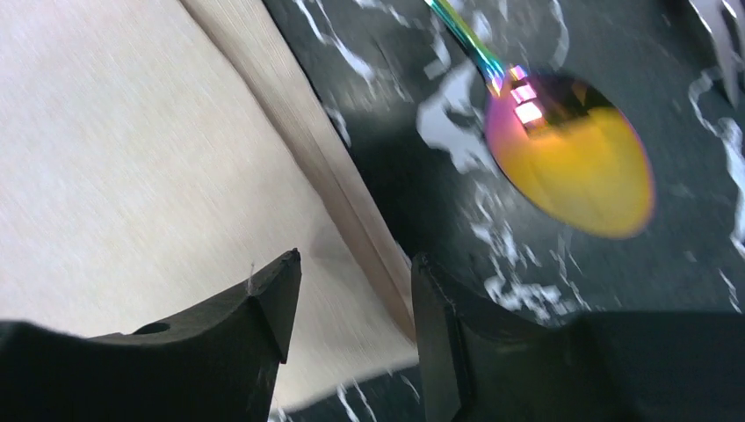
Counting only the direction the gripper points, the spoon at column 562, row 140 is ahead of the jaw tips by 18 mm.
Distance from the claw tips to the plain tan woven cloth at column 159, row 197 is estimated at 98 mm.
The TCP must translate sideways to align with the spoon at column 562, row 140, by 72 mm right.
